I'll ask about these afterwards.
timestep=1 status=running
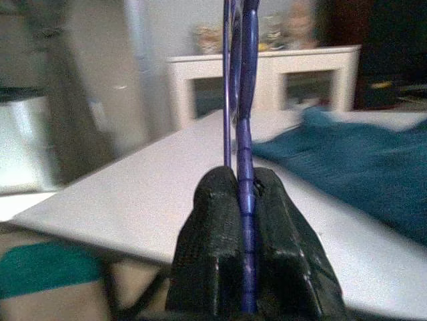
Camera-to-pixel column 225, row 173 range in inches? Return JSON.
{"result_in": 3.3}
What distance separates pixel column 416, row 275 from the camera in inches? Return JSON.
{"result_in": 8.0}
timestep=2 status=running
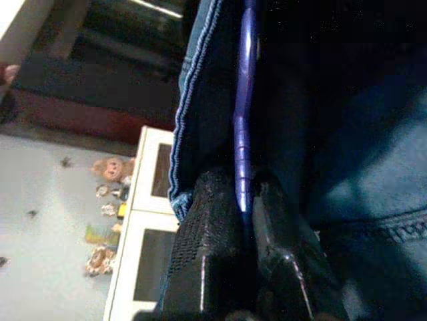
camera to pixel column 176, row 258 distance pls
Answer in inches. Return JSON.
{"result_in": 2.5}
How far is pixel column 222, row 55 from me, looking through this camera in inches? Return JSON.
{"result_in": 3.1}
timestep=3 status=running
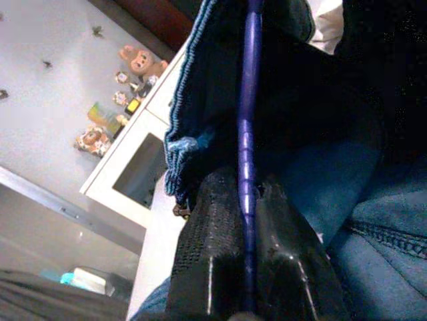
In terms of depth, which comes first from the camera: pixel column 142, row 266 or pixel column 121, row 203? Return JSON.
{"result": "pixel column 142, row 266"}
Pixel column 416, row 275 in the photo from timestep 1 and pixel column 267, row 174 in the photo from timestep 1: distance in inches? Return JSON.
{"result_in": 7.7}
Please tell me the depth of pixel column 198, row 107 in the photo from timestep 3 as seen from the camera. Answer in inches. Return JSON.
{"result_in": 3.5}
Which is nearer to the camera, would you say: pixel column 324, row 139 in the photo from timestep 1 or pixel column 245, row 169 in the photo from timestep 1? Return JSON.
{"result": "pixel column 245, row 169 in the photo from timestep 1"}
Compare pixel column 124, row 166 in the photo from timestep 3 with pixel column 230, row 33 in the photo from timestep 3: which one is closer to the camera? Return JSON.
{"result": "pixel column 230, row 33 in the photo from timestep 3"}
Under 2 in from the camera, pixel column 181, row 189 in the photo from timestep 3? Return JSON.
{"result": false}
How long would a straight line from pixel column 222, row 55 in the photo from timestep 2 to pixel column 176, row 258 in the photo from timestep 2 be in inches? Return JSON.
{"result_in": 2.2}
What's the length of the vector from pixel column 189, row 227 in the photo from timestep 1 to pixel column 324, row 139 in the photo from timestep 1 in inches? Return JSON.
{"result_in": 14.2}
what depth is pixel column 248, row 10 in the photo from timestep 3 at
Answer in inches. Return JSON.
{"result_in": 3.2}
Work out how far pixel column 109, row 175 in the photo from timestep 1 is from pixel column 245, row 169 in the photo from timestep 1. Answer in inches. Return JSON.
{"result_in": 15.9}
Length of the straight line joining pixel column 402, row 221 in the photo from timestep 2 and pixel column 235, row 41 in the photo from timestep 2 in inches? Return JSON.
{"result_in": 4.1}
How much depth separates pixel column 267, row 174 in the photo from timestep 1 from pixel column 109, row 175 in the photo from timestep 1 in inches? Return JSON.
{"result_in": 14.0}
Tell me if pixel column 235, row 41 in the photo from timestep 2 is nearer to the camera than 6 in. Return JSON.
{"result": true}
